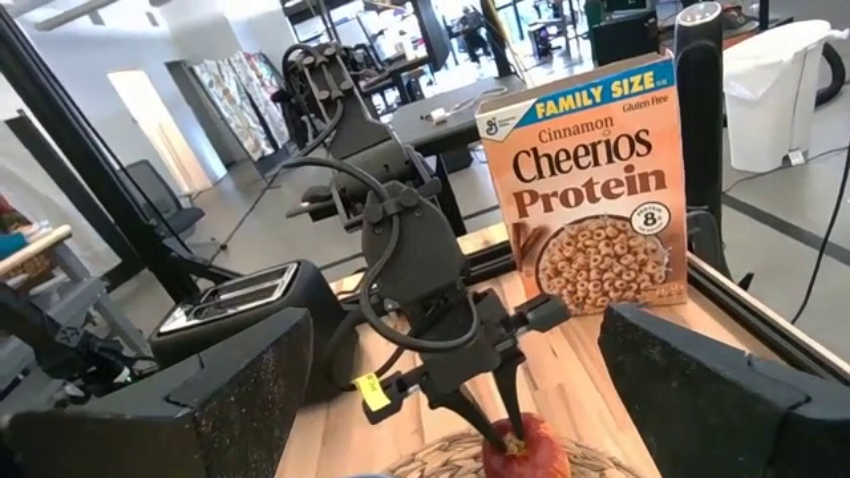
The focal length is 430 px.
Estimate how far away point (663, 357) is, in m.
0.08
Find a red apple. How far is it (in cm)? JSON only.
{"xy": [535, 457], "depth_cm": 35.1}
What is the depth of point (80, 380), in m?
0.75
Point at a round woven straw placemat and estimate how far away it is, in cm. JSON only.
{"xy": [446, 458], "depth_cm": 46.1}
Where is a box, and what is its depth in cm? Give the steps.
Pixel: (579, 134)
Endpoints: (498, 199), (683, 176)
Span in the image = √((683 - 498)² + (199 - 176)²) = 186 px
Real span ≈ 20.2 cm
Distance from the camera = focal length · real span / span in the image = 430 · 20.2 / 186 = 46.7 cm
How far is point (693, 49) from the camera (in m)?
1.31
